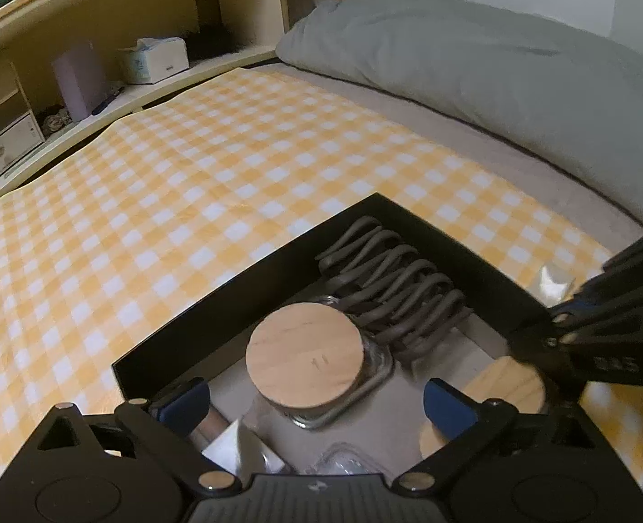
How far away from the viewer does point (x=239, y=399) sit?
Answer:
194 mm
Would point (x=37, y=266) be farther from the viewpoint than point (x=239, y=398)?
Answer:
yes
Less than 390 mm between the lens and point (x=266, y=338)?
Answer:
yes
